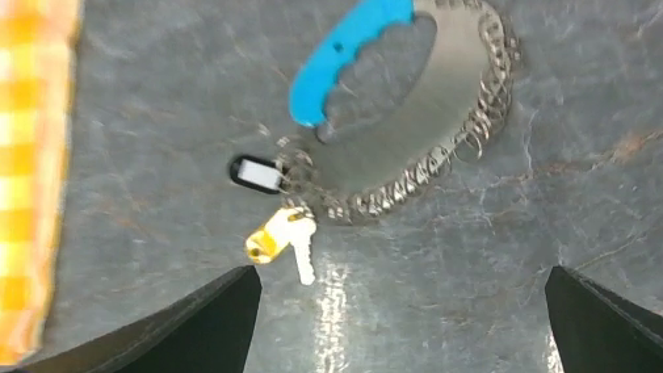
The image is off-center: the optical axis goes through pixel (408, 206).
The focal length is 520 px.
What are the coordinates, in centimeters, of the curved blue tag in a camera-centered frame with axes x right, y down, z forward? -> [-1.4, -13.9, 35.7]
